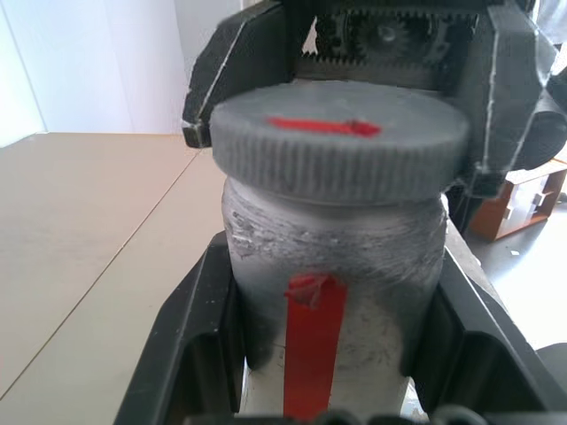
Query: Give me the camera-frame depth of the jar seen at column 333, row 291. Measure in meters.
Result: 0.057 m, roughly.
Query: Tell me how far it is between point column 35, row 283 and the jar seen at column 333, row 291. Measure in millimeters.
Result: My estimate is 374 mm.
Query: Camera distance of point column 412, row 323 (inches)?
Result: The depth is 2.6 in.
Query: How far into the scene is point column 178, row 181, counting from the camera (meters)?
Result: 0.533 m, roughly.
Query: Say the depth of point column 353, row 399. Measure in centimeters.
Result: About 7.2 cm.
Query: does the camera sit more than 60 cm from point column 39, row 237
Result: no
